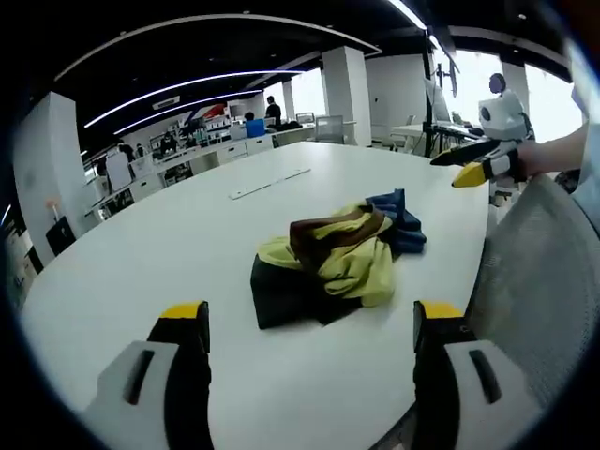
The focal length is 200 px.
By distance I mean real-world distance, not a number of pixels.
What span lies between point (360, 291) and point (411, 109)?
16.299 feet

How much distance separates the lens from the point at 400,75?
3.379 metres

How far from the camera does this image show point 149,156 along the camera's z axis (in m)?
1.615

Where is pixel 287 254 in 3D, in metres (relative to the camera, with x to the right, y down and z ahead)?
(-0.026, 0.041, 0.235)

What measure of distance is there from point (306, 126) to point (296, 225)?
3.099 m

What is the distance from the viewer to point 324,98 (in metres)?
4.549

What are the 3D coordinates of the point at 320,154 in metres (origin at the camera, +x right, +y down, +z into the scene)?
(0.051, -0.304, 0.871)

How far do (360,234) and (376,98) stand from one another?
5.263 metres

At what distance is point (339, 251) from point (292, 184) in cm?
38.6

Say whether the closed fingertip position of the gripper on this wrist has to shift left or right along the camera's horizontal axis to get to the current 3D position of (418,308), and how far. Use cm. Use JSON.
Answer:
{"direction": "right", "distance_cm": 6.0}

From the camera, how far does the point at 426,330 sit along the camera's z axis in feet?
0.221

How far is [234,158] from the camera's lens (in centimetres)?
227.1

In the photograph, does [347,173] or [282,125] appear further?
[282,125]

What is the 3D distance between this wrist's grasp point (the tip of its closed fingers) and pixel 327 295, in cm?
10.1

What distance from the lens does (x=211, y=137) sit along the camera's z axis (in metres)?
5.069

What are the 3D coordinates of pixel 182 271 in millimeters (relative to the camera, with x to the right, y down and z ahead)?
(-229, 92, 296)

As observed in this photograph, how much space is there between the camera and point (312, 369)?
0.490ft

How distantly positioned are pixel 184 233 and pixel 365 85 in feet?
15.718

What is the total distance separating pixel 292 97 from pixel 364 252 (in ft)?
21.676

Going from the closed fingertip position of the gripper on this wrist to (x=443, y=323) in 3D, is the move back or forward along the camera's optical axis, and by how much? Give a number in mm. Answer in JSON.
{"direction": "back", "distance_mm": 58}

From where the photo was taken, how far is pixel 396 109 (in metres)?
3.918

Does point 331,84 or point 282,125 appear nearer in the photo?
point 282,125

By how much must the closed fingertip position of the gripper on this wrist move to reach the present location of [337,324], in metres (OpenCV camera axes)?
(0.034, 0.062, 0.067)

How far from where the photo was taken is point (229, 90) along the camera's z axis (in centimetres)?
524.1

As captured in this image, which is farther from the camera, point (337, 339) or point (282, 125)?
point (282, 125)

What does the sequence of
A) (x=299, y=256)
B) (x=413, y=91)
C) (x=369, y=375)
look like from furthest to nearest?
1. (x=413, y=91)
2. (x=299, y=256)
3. (x=369, y=375)

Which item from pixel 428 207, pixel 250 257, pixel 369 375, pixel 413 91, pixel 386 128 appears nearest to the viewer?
pixel 369 375
